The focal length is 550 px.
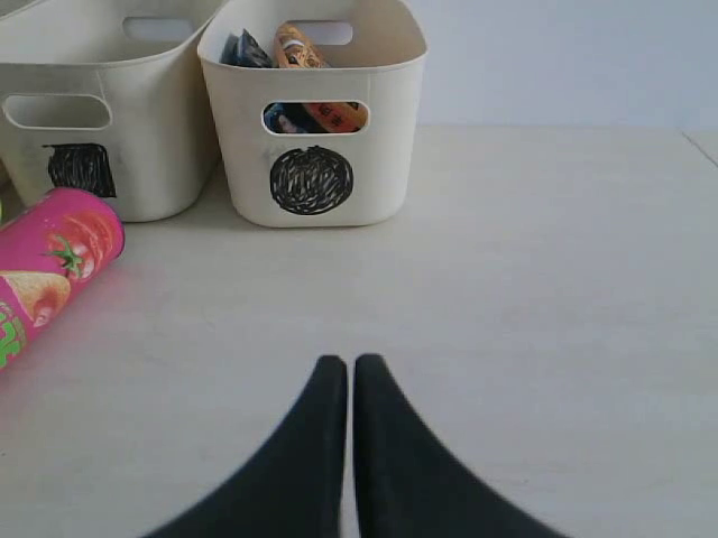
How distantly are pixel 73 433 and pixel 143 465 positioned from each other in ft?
0.164

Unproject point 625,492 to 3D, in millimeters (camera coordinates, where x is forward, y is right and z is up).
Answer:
(288, 138, -128)

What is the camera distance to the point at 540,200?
1.735 ft

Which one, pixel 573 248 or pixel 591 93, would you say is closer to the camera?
pixel 573 248

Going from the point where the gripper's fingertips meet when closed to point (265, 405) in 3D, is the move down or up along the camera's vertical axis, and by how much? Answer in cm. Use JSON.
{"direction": "down", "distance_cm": 6.5}

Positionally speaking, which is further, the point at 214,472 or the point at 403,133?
the point at 403,133

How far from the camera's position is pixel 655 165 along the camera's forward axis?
0.588 m

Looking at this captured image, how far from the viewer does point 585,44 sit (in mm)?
611

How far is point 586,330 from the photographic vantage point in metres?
0.385

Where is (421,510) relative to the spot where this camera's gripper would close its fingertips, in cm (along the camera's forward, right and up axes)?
(-5.6, 0.8, 0.1)

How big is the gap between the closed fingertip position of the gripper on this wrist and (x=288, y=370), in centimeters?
24.3

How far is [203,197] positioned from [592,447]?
15.32 inches

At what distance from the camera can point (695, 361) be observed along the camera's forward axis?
1.187 feet

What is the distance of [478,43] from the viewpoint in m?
0.614

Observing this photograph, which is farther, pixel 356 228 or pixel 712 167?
pixel 712 167

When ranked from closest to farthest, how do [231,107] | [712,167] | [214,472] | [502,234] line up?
[214,472] → [231,107] → [502,234] → [712,167]

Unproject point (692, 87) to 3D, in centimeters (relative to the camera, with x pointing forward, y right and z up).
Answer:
(63.5, 38.2, 17.8)

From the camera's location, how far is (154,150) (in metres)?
0.450

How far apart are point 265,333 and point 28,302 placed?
0.477 ft

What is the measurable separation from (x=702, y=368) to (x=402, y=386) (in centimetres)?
19.4

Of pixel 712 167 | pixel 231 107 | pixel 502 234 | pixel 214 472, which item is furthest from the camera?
pixel 712 167

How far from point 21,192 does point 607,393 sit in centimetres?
47.6

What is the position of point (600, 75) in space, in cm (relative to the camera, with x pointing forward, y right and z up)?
(63.1, 27.5, 19.1)

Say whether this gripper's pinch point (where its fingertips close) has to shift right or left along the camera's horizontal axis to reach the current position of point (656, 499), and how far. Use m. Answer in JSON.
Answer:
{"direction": "right", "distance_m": 0.154}

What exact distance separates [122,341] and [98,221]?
0.090 m

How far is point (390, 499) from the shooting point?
6.7 centimetres

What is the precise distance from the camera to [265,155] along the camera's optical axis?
0.434m
